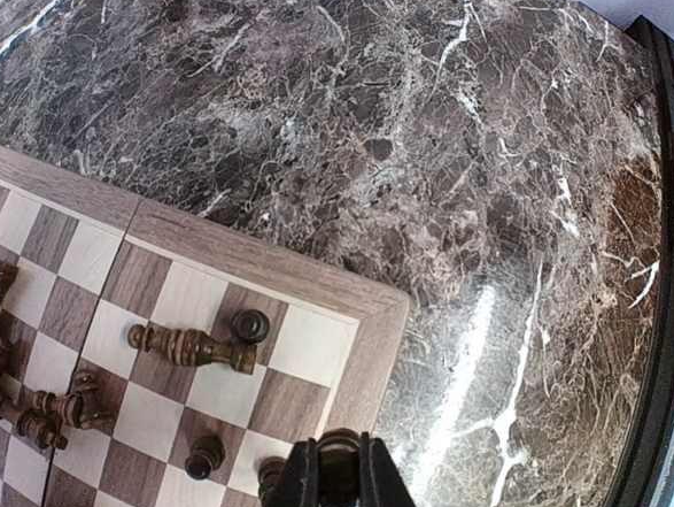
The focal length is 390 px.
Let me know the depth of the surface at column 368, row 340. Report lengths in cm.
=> About 17.8 cm
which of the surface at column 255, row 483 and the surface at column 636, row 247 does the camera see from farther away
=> The surface at column 636, row 247
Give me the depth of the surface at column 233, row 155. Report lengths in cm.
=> About 21.8 cm
